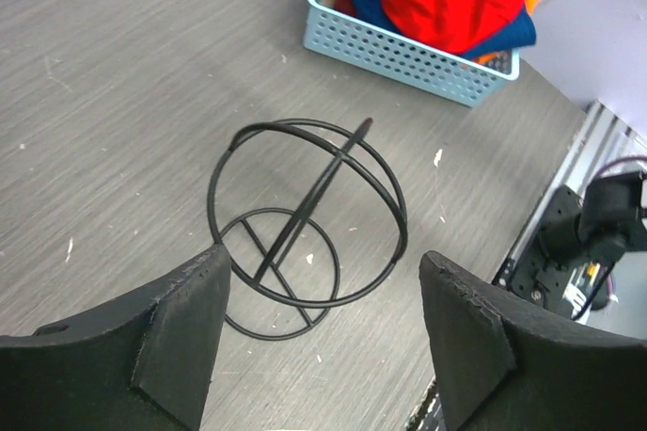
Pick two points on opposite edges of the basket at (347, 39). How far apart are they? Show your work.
Real span ≈ 27.3 cm
Opposite edges: (310, 10), (503, 84)
Span in pixels = √((503 - 310)² + (84 - 10)²) = 207 px
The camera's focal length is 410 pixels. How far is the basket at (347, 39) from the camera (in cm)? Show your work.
Distance from the camera = focal length · real span / span in pixels = 410 · 27.3 / 207 = 54.1 cm
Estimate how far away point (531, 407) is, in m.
0.07
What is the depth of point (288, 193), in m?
0.48
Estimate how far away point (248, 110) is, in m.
0.50
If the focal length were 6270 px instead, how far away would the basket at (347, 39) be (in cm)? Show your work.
Distance from the camera = focal length · real span / span in pixels = 6270 · 27.3 / 207 = 826.9 cm
